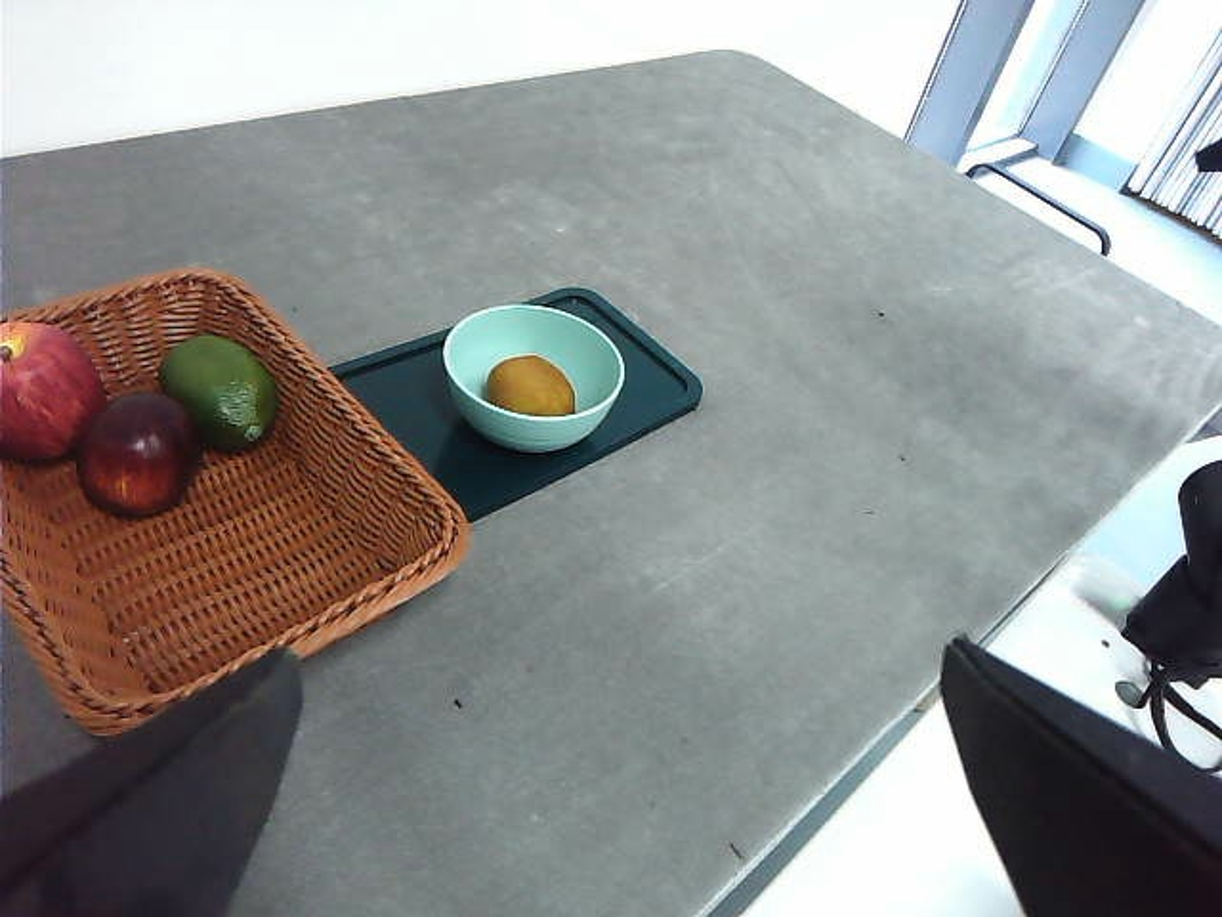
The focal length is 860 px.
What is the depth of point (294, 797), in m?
0.40
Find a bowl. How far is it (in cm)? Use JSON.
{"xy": [503, 333], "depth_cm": 62.2}
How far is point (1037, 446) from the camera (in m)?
0.71
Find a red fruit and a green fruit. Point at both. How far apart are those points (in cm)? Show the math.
Red fruit: at (52, 396), depth: about 46.2 cm
Green fruit: at (214, 377), depth: about 50.0 cm
Difference in the image plane: about 6.9 cm
Depth difference = 50.0 - 46.2 = 3.8 cm
Straight-line distance = sqrt(difference in the image plane^2 + depth difference^2) = sqrt(6.9^2 + 3.8^2) = 7.9 cm
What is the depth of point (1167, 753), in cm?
8.7
